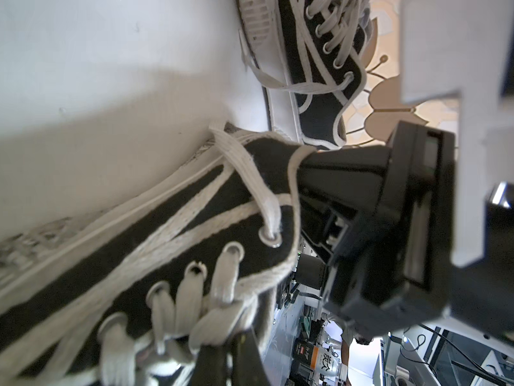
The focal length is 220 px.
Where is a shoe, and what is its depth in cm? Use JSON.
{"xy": [304, 42], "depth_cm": 17.1}
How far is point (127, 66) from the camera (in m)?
0.09
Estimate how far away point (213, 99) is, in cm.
15.8
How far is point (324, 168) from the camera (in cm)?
13.8
